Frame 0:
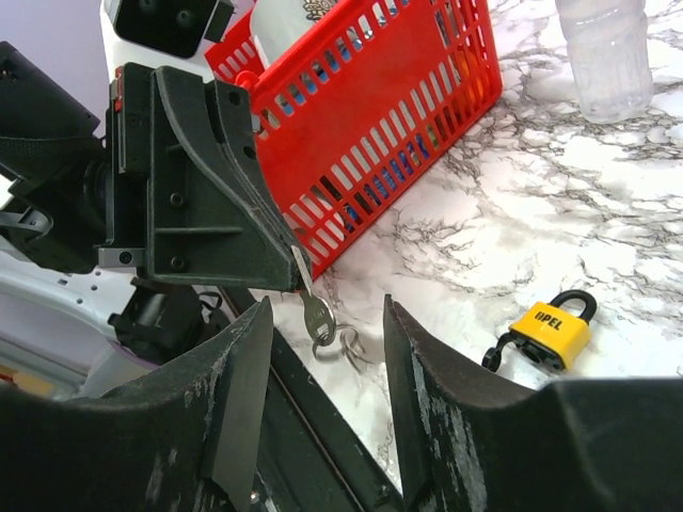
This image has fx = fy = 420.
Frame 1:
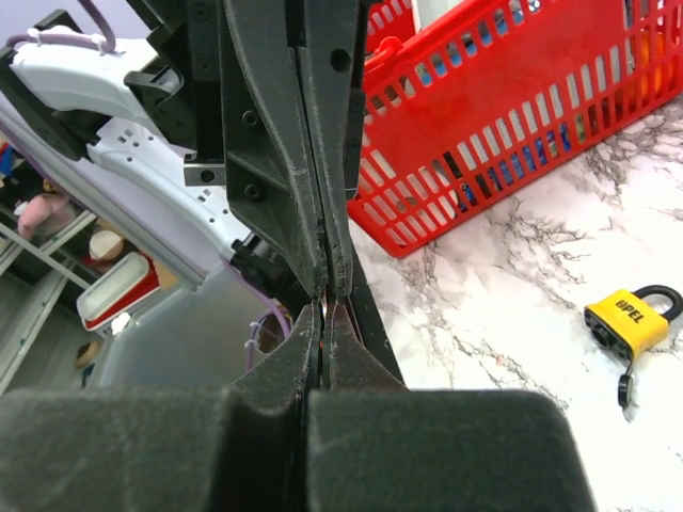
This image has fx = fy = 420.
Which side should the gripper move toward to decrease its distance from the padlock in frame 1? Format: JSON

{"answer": "right"}

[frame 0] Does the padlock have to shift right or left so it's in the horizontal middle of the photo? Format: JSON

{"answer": "left"}

